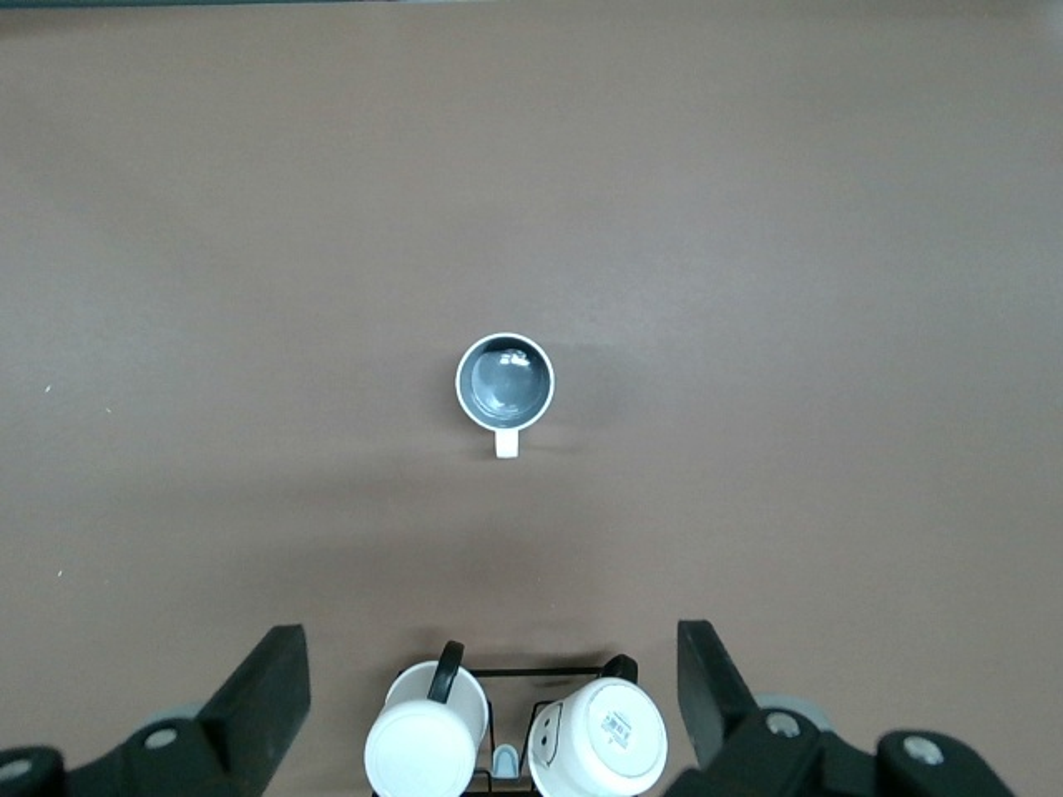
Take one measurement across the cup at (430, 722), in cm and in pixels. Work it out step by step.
Actual size ≈ 8.7 cm
Endpoints: (383, 708), (482, 739)
Size in the image = √((482 − 383)² + (739 − 708)²) = 104 px
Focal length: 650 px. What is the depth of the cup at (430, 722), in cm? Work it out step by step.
Distance from the camera = focal length × actual size / size in the image = 650 × 8.7 / 104 = 54.4 cm
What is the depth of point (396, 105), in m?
0.622
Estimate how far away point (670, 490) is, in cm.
64.1
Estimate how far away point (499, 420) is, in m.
0.597
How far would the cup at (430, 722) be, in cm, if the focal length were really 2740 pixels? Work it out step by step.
Distance from the camera = focal length × actual size / size in the image = 2740 × 8.7 / 104 = 229.2 cm
